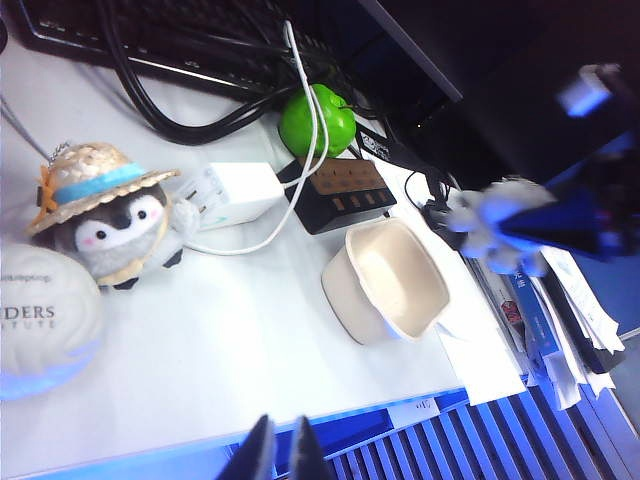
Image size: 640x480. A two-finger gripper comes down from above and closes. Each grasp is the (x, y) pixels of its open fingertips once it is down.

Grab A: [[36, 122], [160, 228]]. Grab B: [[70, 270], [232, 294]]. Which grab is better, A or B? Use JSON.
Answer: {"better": "A", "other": "misses"}

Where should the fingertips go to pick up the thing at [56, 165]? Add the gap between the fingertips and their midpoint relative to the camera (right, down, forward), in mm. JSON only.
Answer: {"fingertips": [[90, 128], [107, 268]], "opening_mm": 82, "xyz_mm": [-108, -23, 215]}

